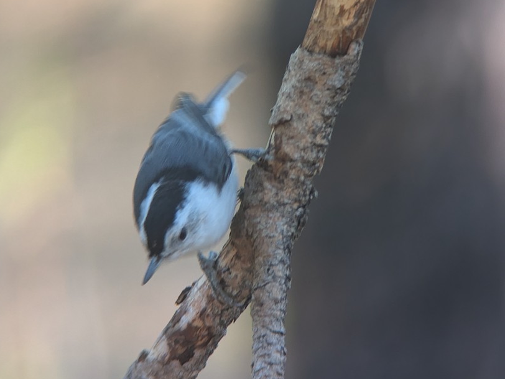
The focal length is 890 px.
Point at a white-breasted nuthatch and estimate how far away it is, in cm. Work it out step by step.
Pixel: (188, 181)
Opposite edges: (145, 282), (237, 71)
Size in pixels = √((237 - 145)² + (282 - 71)²) = 230 px
True size ≈ 11.0 cm
Depth = focal length × true size / size in pixels = 890 × 11.0 / 230 = 42.6 cm
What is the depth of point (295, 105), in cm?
39.3
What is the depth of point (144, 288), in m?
0.57
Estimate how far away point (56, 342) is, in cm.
59.1
